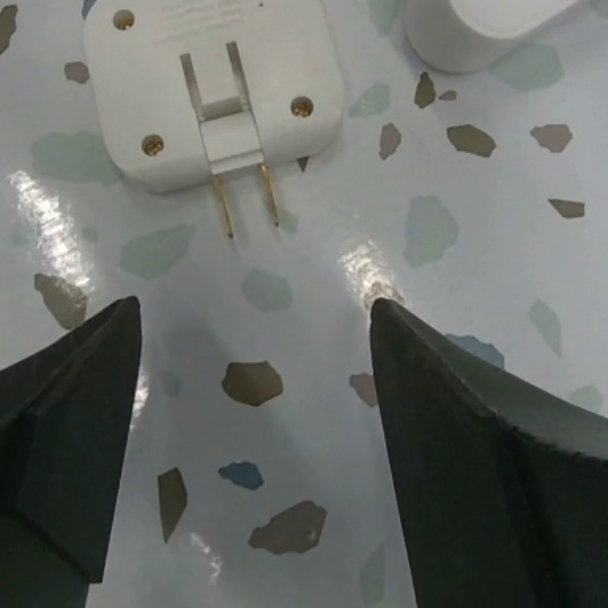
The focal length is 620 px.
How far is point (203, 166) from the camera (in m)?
0.162
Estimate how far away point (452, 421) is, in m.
0.086
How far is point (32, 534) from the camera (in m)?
0.080
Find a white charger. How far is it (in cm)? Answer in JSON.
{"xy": [218, 76], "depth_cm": 16.2}
